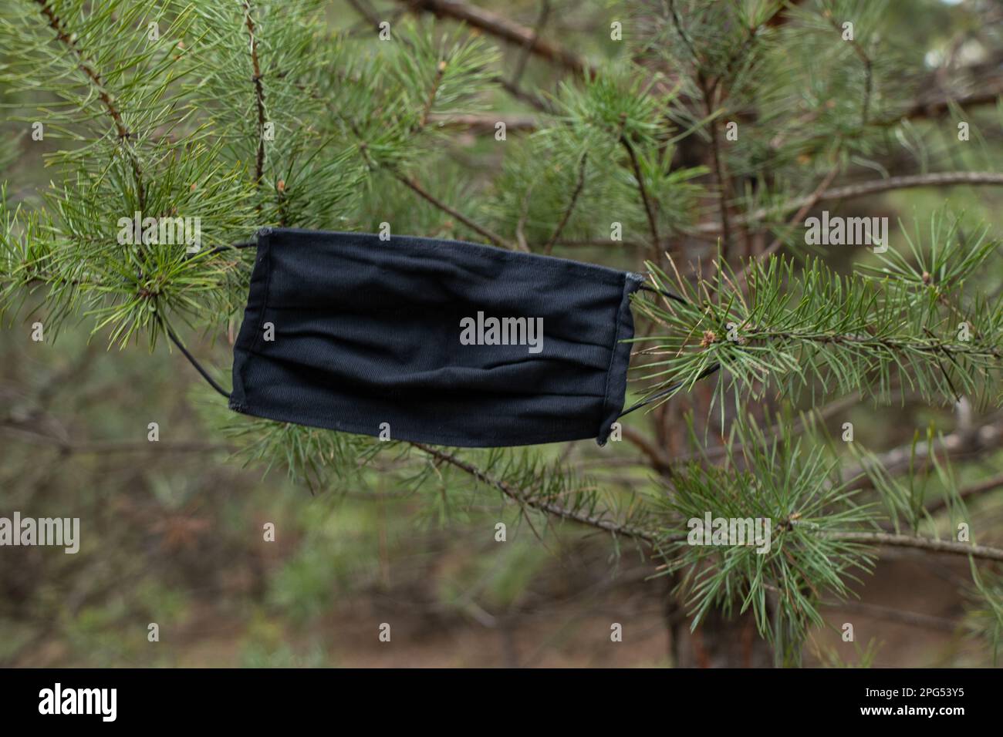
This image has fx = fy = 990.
<question>please estimate depth for the black face mask at 430,341
Use a full sentence.</question>
<answer>Looking through the camera, the black face mask at 430,341 is about 18.7 inches away.</answer>
<question>please estimate depth for pixel 247,21
Use a full sentence.</question>
<answer>Looking through the camera, pixel 247,21 is about 18.0 inches away.</answer>
<question>please estimate depth for pixel 795,517
Use a full sentence.</question>
<answer>Looking through the camera, pixel 795,517 is about 18.7 inches away.</answer>
<question>please estimate depth for pixel 45,253
Use a full sentence.</question>
<answer>Looking through the camera, pixel 45,253 is about 17.0 inches away.</answer>
